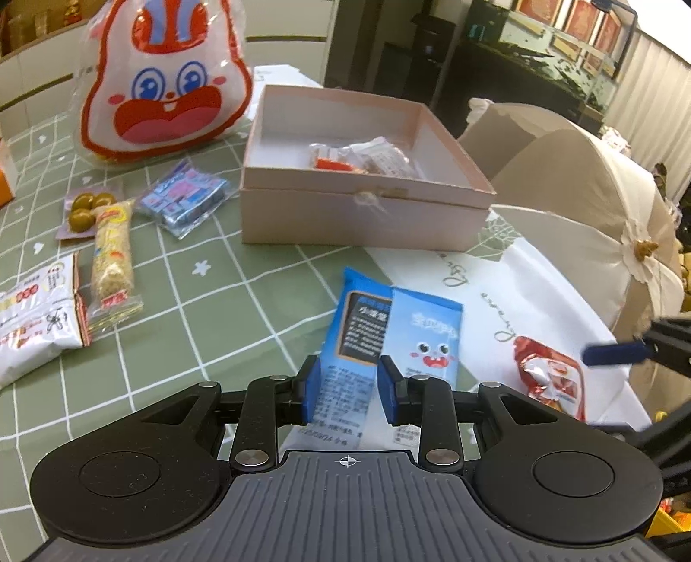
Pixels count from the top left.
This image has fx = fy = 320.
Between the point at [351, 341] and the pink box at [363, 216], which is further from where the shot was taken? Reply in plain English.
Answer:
Checking the pink box at [363, 216] against the point at [351, 341], the farther from the camera turns out to be the pink box at [363, 216].
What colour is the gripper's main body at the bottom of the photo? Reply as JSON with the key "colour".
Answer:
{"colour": "black"}
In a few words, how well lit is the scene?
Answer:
Brightly and clearly lit
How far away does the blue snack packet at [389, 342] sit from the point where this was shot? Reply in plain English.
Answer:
The camera is separated from the blue snack packet at [389, 342] by 19.1 cm.
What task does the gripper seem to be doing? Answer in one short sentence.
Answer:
It seems to be picking up snack packets from the table, perhaps to put them in the box.
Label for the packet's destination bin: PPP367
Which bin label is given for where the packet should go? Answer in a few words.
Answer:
PPP367
